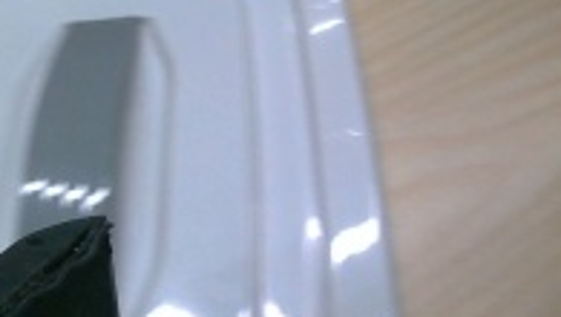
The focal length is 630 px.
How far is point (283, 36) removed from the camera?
0.768ft

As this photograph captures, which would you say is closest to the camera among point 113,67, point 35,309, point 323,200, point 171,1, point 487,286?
point 35,309

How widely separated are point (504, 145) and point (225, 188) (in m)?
0.090

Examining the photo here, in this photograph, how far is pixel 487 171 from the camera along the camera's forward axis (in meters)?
0.191

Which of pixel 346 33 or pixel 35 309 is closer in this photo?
pixel 35 309

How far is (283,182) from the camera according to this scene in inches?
7.64

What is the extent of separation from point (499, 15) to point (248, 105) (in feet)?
0.331

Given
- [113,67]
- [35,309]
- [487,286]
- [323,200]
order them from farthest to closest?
[113,67]
[323,200]
[487,286]
[35,309]

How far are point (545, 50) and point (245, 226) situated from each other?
0.125 meters

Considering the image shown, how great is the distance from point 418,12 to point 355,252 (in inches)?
4.18

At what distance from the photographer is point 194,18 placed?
24.3 centimetres

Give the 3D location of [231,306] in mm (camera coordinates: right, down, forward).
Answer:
(-13, 41, 170)

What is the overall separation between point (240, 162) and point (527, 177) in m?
0.090

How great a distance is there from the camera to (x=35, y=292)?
71 mm

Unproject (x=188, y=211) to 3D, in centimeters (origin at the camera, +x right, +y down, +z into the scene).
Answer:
(-2.7, 1.6, 19.0)

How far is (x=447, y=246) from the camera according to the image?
6.93 inches

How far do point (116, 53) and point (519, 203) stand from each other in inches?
5.46

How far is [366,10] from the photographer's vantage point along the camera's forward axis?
24.1cm

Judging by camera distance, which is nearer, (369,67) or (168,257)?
(168,257)

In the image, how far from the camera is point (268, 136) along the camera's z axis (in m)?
0.205

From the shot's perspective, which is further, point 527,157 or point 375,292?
point 527,157

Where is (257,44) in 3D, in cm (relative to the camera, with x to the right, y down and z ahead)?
(-0.8, -4.1, 23.2)

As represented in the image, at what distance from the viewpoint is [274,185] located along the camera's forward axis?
193 mm
